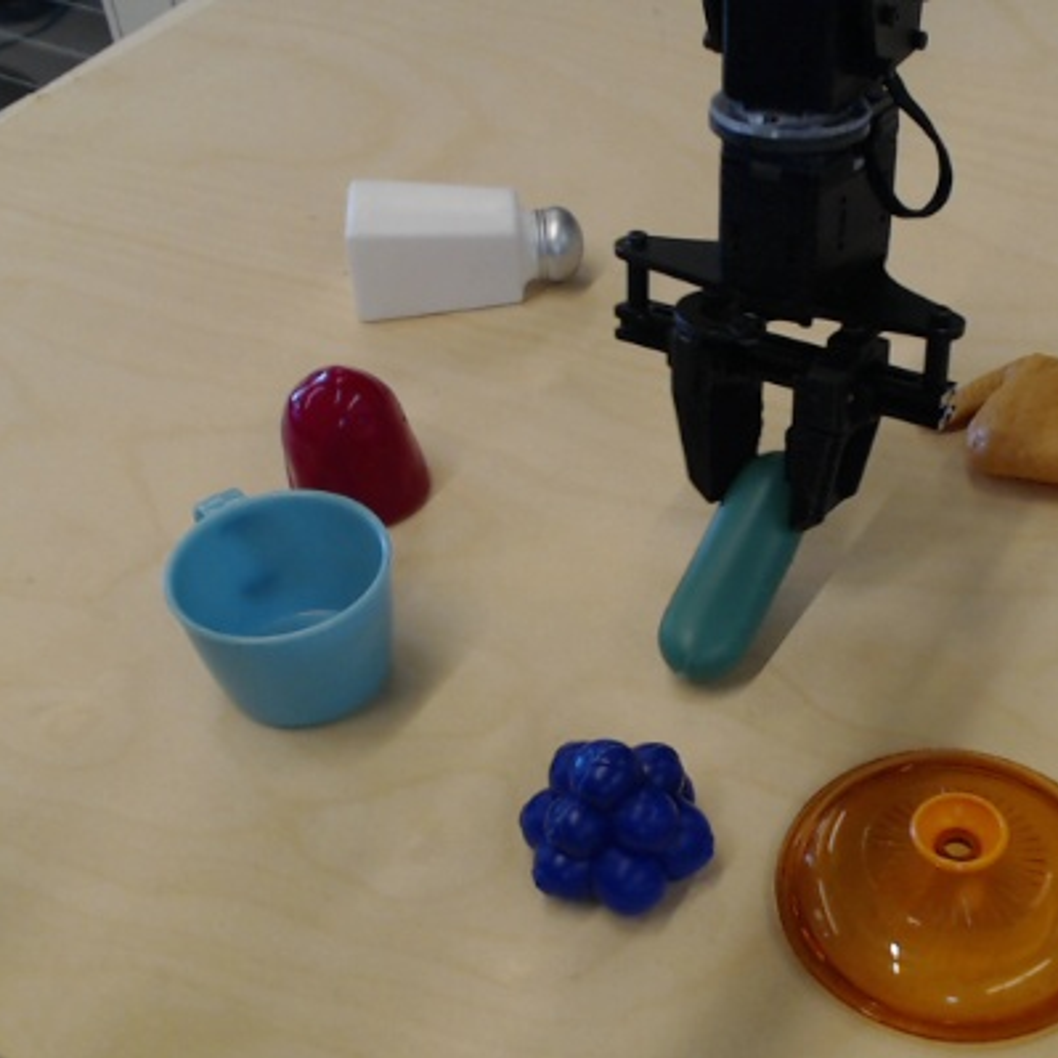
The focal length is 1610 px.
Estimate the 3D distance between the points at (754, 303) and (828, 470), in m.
0.048
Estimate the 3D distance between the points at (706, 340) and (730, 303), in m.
0.015
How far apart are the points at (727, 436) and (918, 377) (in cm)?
6.3
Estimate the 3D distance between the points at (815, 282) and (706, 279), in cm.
3.1
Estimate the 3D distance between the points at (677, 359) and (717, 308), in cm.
1.7
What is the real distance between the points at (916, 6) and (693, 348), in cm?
10.1
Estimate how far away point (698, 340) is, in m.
0.431
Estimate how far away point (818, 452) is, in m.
0.425
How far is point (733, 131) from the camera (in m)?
0.384
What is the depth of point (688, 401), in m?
0.440
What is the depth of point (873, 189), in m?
0.419
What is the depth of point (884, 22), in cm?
37.7
